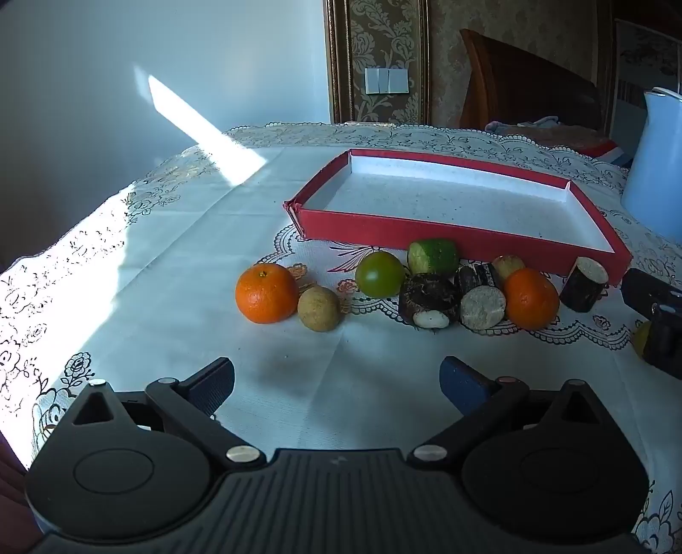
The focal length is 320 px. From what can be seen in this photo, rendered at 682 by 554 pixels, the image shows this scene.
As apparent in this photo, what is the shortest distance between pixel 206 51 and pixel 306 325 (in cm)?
89.3

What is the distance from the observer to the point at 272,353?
19.0cm

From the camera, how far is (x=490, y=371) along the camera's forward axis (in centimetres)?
17.2

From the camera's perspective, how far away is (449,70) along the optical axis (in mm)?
1019

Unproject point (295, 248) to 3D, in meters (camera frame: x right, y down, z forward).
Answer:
(-0.038, -0.032, 0.283)

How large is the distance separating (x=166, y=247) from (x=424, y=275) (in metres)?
0.25

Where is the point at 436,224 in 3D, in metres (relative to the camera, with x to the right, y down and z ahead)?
(0.076, -0.045, 0.234)

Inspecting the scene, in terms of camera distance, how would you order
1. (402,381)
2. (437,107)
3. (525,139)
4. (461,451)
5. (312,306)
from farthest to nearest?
(437,107)
(525,139)
(312,306)
(402,381)
(461,451)

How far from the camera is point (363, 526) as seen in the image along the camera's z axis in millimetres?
40

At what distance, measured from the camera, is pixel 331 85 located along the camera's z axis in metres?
0.82

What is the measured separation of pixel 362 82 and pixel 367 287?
0.91 metres

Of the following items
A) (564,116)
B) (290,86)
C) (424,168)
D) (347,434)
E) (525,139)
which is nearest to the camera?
(347,434)

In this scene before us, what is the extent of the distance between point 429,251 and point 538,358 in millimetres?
109

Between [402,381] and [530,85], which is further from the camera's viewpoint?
[530,85]

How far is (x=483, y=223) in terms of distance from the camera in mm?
303

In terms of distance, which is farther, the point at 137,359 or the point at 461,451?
the point at 137,359

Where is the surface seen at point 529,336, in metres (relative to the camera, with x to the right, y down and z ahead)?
(0.133, 0.037, 0.190)

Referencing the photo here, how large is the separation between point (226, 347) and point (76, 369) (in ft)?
0.41

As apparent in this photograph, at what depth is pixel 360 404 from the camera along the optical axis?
6.31 inches

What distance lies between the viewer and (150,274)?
0.26 meters

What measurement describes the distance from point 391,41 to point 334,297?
1.03 metres

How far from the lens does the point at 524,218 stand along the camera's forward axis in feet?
1.01

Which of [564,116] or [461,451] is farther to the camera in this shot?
[564,116]
